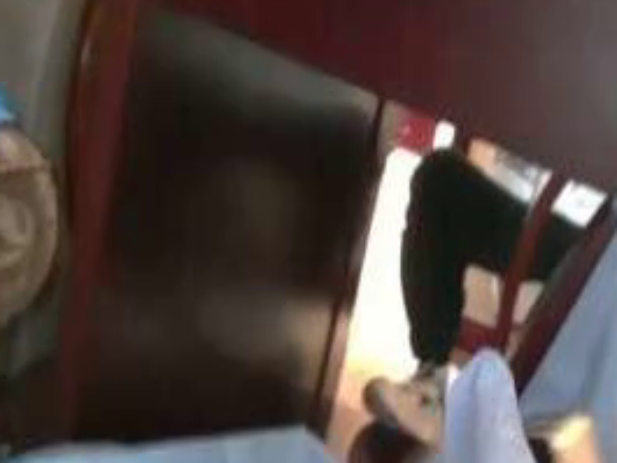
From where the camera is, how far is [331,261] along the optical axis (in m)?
1.433

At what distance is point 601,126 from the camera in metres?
0.531

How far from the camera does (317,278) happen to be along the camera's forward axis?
4.427 feet

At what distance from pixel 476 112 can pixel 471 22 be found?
0.049 meters

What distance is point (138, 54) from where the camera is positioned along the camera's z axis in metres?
0.633

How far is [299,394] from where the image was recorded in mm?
1371

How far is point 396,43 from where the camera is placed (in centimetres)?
57.3

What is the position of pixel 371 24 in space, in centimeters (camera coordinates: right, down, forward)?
(4.9, -11.4, 57.8)

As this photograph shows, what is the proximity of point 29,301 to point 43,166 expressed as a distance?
0.460 ft

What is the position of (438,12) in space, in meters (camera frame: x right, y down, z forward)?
(0.097, -0.120, 0.563)

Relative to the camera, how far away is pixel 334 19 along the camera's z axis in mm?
588

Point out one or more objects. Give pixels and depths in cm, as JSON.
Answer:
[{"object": "dark wooden cabinet", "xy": [366, 43], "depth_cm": 58.0}]

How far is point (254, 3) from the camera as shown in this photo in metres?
0.604
